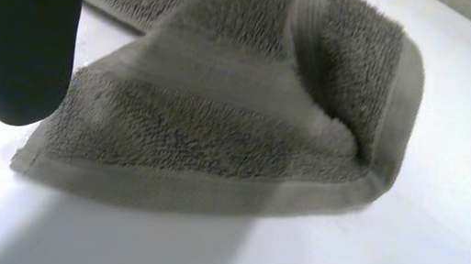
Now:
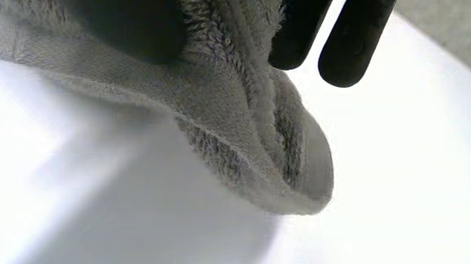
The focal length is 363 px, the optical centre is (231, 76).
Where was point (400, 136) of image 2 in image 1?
out of view
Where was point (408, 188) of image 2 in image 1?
out of view
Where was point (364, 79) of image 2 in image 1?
[467, 84]
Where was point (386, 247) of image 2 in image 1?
out of view
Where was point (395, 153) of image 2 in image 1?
out of view
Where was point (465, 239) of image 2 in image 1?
out of view
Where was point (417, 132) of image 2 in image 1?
out of view
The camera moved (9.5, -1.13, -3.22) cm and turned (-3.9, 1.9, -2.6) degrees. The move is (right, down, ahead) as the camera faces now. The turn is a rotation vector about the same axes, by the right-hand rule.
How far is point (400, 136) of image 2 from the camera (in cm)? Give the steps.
Same point in image 1: out of view, so can't triangulate
Estimated depth ~ 42.3 cm
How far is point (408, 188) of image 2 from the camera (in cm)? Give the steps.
Same point in image 1: out of view, so can't triangulate
Estimated depth ~ 36.7 cm
